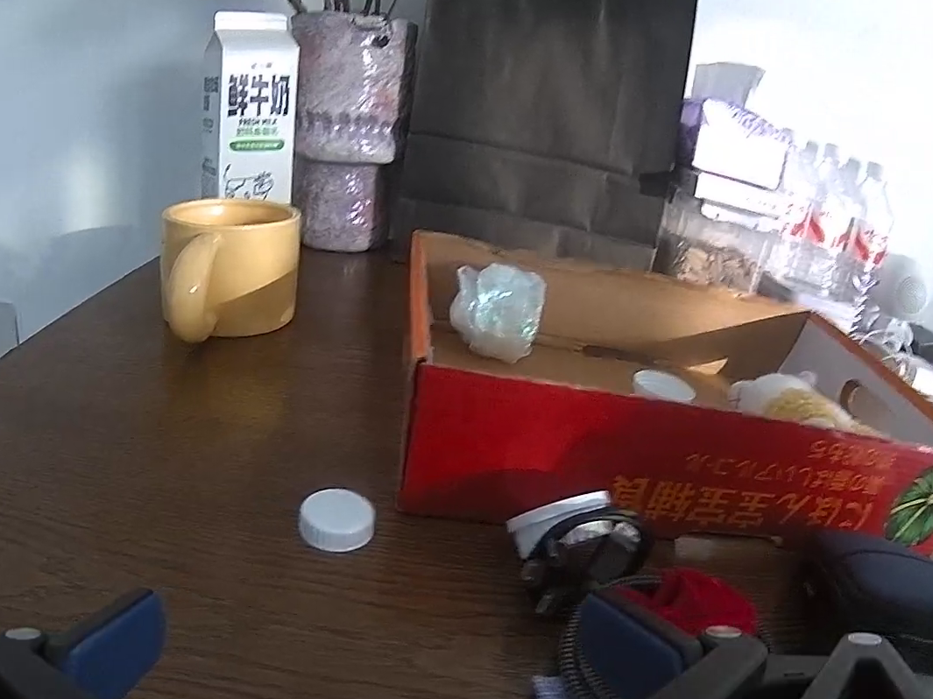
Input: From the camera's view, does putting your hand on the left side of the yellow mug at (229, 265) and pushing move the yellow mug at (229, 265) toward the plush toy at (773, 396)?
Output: yes
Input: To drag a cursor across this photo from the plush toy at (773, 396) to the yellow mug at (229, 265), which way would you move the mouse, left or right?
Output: left
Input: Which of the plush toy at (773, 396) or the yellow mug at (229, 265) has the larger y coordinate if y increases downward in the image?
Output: the plush toy
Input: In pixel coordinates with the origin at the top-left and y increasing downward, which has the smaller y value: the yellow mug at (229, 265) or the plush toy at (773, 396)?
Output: the yellow mug
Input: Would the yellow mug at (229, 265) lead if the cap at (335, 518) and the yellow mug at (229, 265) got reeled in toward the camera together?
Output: no
